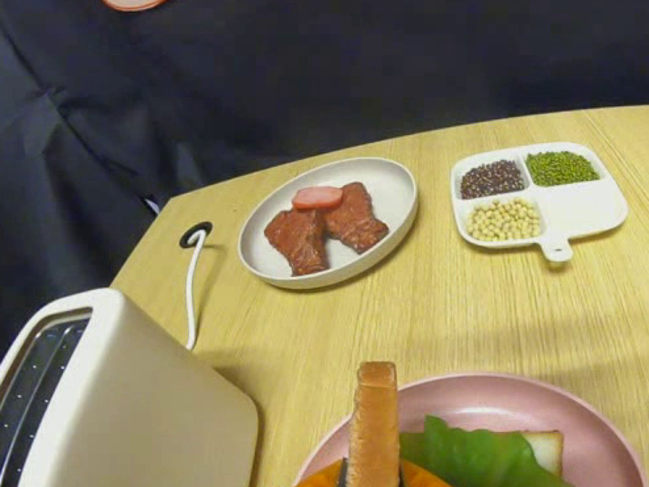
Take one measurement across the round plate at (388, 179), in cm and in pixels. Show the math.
Actual size ≈ 20.4 cm
Edges: (239, 254), (417, 195)
Size in the image = sqrt((417 - 239)^2 + (254 - 195)^2) = 188 px
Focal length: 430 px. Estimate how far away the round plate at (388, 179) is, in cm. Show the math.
Depth = focal length * actual size / size in the image = 430 * 20.4 / 188 = 46.7 cm
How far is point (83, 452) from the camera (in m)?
0.15
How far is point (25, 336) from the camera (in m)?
0.22
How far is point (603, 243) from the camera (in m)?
0.34
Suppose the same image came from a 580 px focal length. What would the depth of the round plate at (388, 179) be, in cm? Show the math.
Depth = focal length * actual size / size in the image = 580 * 20.4 / 188 = 62.9 cm
